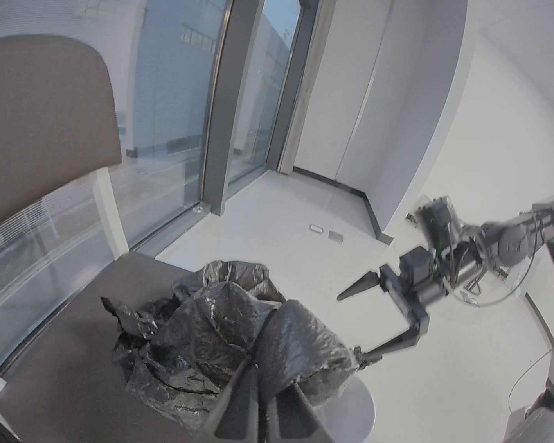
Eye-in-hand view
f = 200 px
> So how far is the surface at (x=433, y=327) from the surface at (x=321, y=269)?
The surface at (x=433, y=327) and the surface at (x=321, y=269) sit about 33 inches from each other.
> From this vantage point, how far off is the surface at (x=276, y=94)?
The surface at (x=276, y=94) sits 83 inches from the camera.
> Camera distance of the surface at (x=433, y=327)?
The picture puts the surface at (x=433, y=327) at a depth of 39 inches.
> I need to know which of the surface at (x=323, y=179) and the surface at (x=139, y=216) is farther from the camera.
In this photo, of the surface at (x=323, y=179) and the surface at (x=139, y=216), the more distant one is the surface at (x=323, y=179).
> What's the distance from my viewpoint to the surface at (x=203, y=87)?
The surface at (x=203, y=87) is at a depth of 38 inches.
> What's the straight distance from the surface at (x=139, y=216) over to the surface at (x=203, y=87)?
As the crow flies, the surface at (x=139, y=216) to the surface at (x=203, y=87) is 30 inches.
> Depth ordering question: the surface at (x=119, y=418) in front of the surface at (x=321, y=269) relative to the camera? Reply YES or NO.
YES
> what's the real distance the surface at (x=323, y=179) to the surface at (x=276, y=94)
The distance separating the surface at (x=323, y=179) and the surface at (x=276, y=94) is roughly 50 inches.
